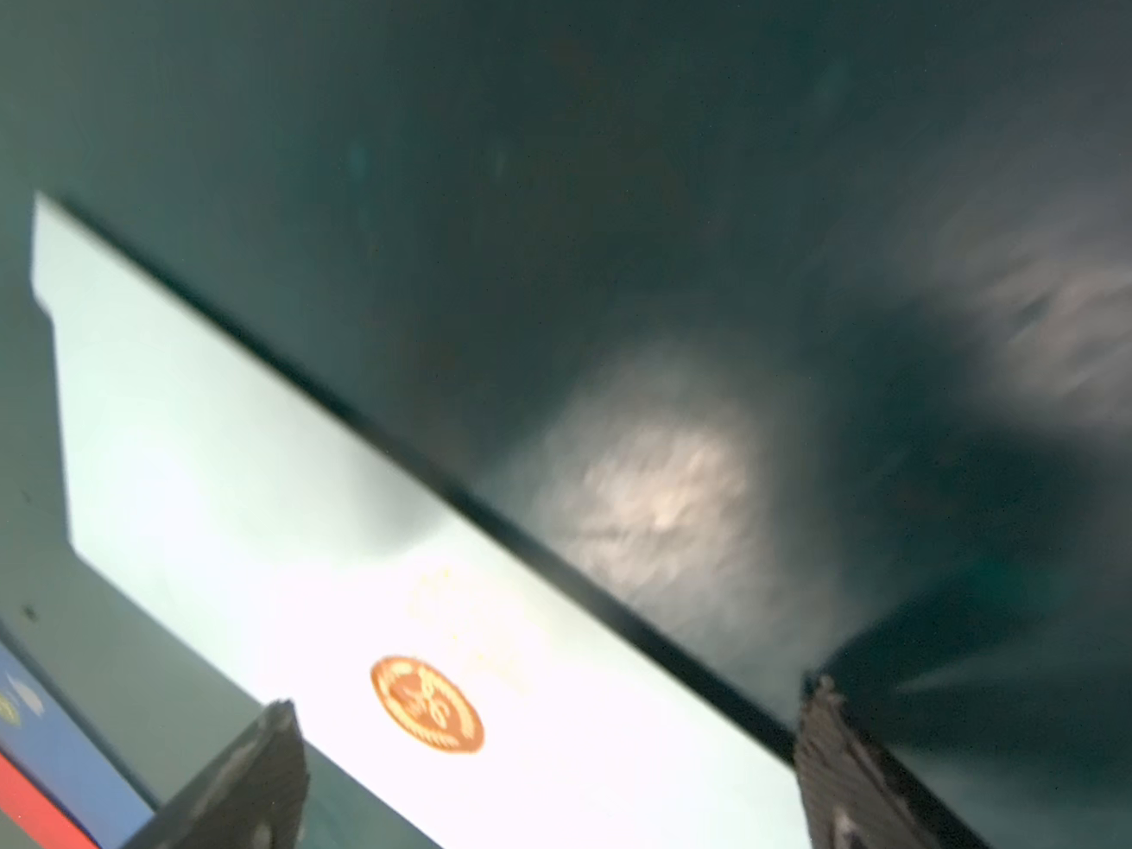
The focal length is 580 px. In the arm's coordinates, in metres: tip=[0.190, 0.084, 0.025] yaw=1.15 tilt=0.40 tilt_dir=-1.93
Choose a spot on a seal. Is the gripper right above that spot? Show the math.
Seal: pixel (426, 705)
Where the gripper would land: (579, 650)
Error right in the picture: about -0.037 m
Error up in the picture: about -0.034 m
Picture right, in the arm's axes = (cos(yaw), sin(yaw)) = (cos(1.15), sin(1.15)) = (0.408, 0.913)
Picture up, in the arm's axes = (-sin(yaw), cos(yaw)) = (-0.913, 0.408)
Move = error right * picture right + error up * picture up = -0.037 * (0.408, 0.913) + (-0.034) * (-0.913, 0.408) = (0.016, -0.048) m
Goal = tip + move = (0.190, 0.084) + (0.016, -0.048) = (0.206, 0.036) m
Length of the move = sqrt(0.016^2 + (-0.048)^2) = 0.051 m
Lined up (within 0.02 m)? 0.051 >= 0.02, so no
